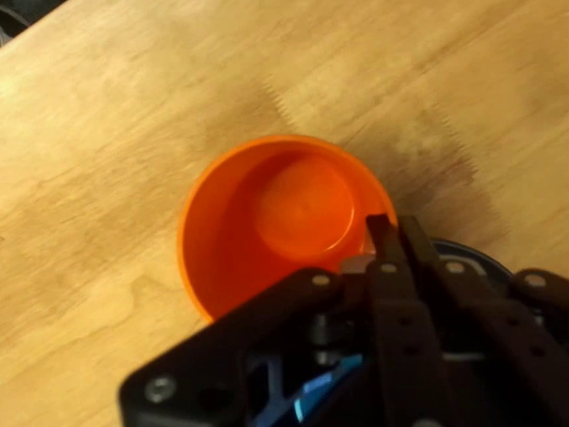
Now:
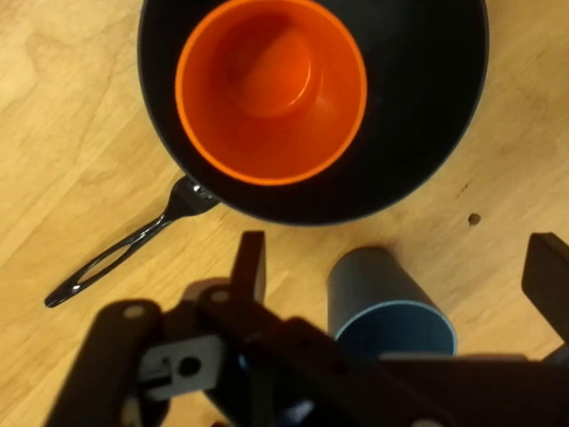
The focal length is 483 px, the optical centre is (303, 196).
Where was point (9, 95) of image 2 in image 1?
[102, 322]
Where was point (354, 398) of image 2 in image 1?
on the gripper
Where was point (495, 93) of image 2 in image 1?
hidden
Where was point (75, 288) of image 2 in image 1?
out of view
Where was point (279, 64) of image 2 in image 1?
hidden
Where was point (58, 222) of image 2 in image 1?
out of view
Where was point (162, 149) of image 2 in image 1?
hidden
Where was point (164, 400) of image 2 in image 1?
on the gripper
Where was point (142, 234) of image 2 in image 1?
out of view
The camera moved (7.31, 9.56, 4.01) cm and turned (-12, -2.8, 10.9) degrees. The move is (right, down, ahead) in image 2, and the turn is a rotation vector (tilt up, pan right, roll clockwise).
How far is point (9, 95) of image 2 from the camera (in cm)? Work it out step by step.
Same point in image 1: (102, 322)
Lens distortion: small
With the camera's turn undone = (102, 322) rotated by (12, 2.8, -10.9) degrees = (153, 249)
Parallax in y = 249 − 95 = 154 px
Pixels from centre = 249 − 196 = 53 px
Depth = (focal length × move down − pixels from centre × move ahead) / parallax = (483 × 9.56 − 53 × 4.01) / 154 = (4617.48 − 212.53) / 154 = 4404.95 / 154 = 28.6 cm
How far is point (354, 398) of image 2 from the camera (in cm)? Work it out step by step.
Same point in image 1: it moves with the camera, so can't triangulate
Estimated depth ≈ 7.5 cm
